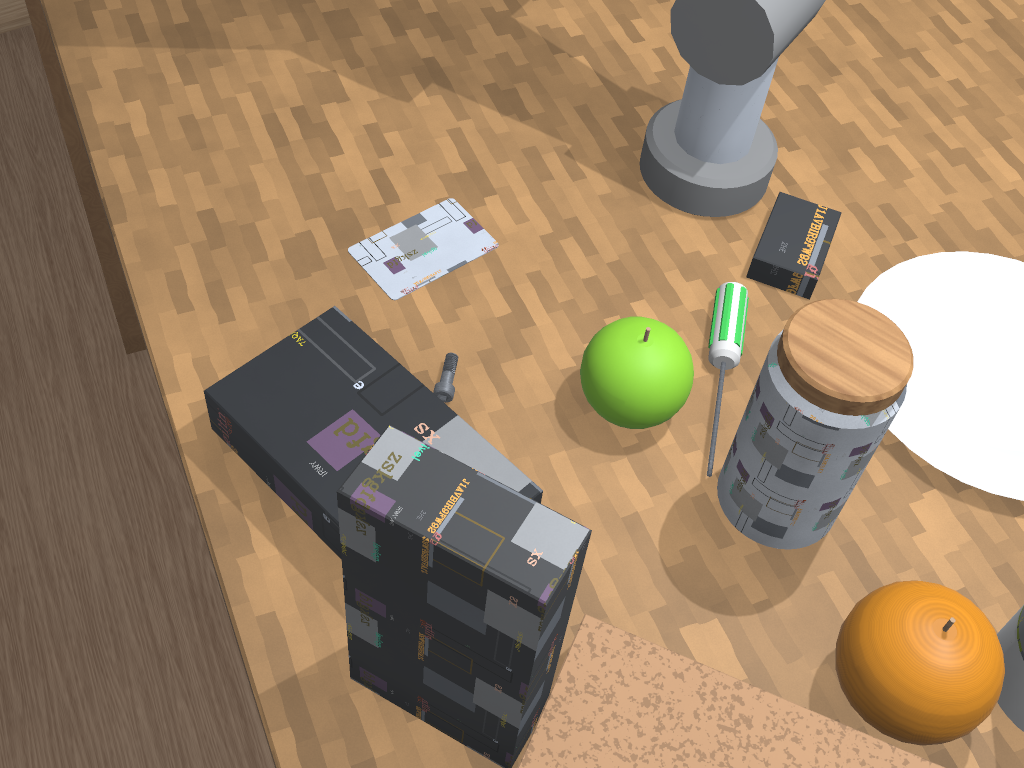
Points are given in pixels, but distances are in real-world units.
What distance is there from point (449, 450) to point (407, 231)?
0.20m

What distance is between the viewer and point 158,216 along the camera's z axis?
0.79m

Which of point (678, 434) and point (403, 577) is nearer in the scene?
point (403, 577)

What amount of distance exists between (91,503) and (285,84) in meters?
0.73

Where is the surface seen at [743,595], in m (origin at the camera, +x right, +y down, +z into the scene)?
(0.126, 0.115, 0.660)

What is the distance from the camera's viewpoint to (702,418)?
2.395ft

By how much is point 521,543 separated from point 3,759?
3.258ft

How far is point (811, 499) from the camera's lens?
0.63 metres

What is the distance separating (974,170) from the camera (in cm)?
88.3

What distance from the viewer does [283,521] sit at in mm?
666

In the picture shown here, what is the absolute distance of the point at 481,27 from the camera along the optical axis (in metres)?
0.94

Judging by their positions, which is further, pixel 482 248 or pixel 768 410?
pixel 482 248

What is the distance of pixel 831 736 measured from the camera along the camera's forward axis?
582mm

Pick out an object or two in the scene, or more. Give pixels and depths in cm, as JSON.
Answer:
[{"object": "box", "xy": [794, 245], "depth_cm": 79.4}]

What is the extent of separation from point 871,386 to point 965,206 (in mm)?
352

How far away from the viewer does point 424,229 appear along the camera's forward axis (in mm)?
804

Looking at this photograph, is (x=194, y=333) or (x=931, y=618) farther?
(x=194, y=333)

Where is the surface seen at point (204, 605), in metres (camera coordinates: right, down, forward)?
(-0.345, 0.249, 1.359)
